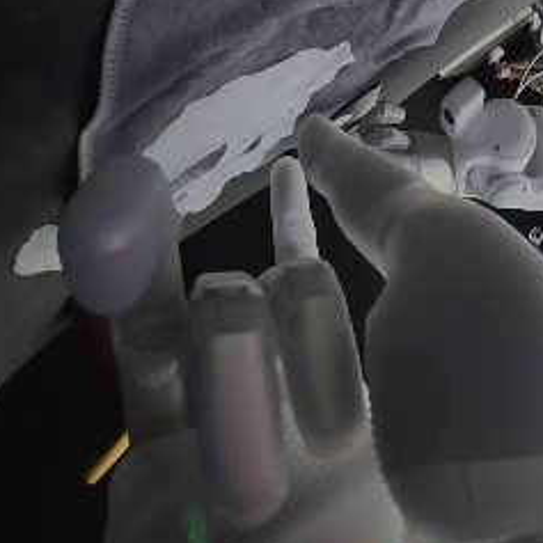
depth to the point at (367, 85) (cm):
36.6
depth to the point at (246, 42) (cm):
12.7
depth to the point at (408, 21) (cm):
20.4
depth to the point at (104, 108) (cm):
10.1
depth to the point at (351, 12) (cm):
15.6
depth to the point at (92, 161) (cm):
13.0
